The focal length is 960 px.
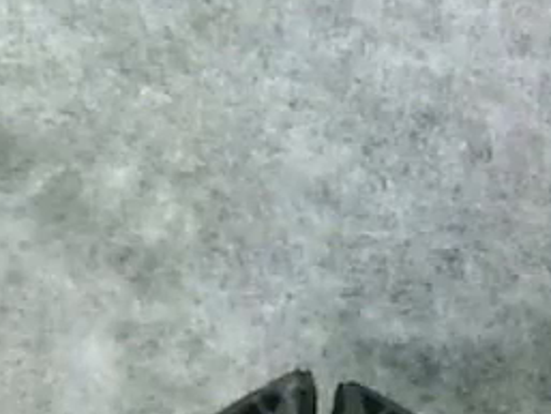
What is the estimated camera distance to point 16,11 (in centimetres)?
15.7

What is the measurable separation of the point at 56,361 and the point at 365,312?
46 millimetres

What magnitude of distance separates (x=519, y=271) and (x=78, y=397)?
0.07 meters

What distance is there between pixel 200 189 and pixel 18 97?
0.03 metres

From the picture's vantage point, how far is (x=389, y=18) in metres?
0.15

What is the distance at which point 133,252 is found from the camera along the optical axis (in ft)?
0.49

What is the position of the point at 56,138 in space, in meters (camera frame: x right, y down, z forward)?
(-0.033, -0.010, 0.152)

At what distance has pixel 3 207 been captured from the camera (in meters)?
0.15

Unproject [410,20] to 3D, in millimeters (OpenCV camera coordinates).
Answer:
(21, -30, 154)

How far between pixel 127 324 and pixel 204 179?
0.081 ft

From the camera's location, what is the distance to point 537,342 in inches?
5.72

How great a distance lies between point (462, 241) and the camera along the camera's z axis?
14.8cm

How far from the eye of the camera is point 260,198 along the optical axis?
0.490 ft

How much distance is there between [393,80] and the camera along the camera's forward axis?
152 mm

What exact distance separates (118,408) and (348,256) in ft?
0.13

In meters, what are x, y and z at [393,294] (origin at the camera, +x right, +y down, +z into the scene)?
(0.018, 0.014, 0.147)

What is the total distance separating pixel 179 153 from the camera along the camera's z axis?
0.15 m

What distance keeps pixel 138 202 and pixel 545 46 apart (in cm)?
6.8
